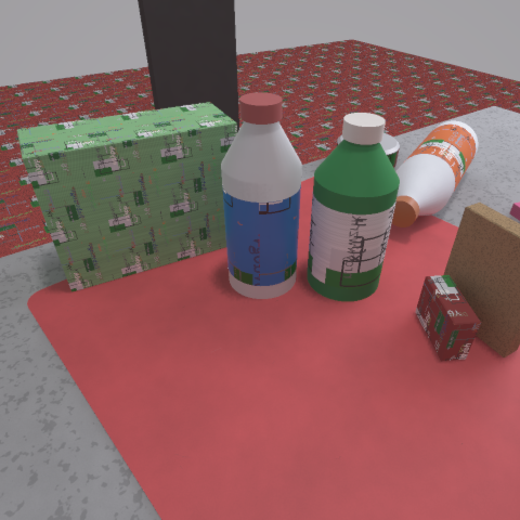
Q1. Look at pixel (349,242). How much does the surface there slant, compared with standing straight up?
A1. about 0 deg

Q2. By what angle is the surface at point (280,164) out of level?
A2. about 60 deg

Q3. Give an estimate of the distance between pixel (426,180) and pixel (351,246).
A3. about 159 mm

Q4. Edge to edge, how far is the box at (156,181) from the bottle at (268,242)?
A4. about 26 mm

